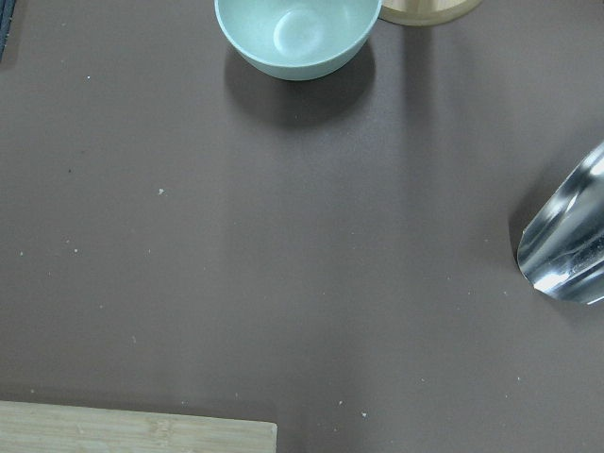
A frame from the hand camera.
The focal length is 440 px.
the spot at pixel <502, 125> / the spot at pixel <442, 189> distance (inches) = 3.0
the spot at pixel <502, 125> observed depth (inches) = 14.5
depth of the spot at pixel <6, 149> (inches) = 16.0
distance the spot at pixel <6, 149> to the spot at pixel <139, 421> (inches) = 11.0
